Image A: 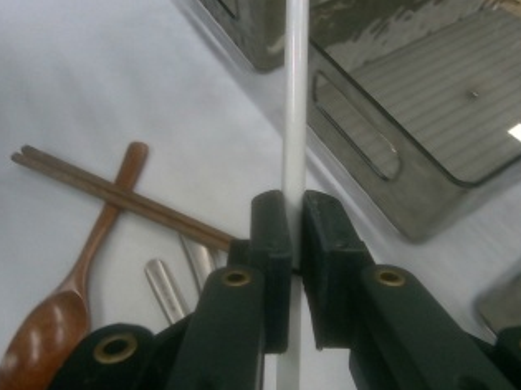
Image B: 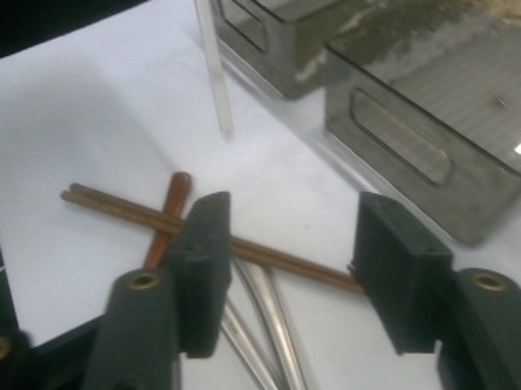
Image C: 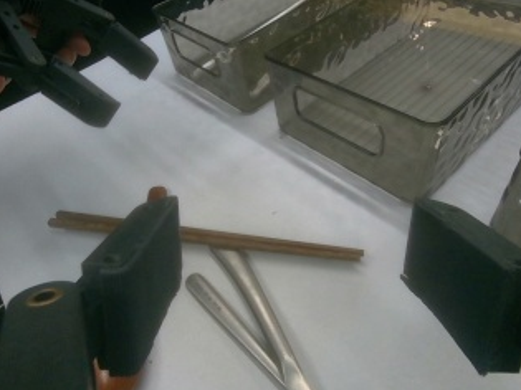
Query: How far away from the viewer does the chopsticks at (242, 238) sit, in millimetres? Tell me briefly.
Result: It's about 256 mm away.
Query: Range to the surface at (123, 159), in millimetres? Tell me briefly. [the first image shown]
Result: 269 mm or so.
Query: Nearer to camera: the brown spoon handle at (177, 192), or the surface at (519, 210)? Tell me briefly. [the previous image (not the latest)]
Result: The surface at (519, 210).
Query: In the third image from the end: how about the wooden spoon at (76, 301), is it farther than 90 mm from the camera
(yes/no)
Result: Yes
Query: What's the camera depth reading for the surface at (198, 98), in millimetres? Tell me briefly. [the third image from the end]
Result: It's roughly 304 mm from the lens.
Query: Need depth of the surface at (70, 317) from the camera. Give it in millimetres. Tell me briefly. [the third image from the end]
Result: Maybe 207 mm.
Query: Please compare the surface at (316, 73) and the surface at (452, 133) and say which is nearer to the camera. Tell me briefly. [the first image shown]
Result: The surface at (316, 73) is nearer the lens.
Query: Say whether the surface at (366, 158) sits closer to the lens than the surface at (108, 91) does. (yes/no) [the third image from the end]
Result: Yes
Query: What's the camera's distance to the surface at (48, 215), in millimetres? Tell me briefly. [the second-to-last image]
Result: The camera is 282 mm from the surface at (48, 215).
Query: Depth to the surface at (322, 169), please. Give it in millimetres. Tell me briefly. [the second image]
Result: It's roughly 279 mm from the lens.
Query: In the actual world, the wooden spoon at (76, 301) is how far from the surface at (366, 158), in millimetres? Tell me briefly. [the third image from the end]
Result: That's roughly 197 mm.
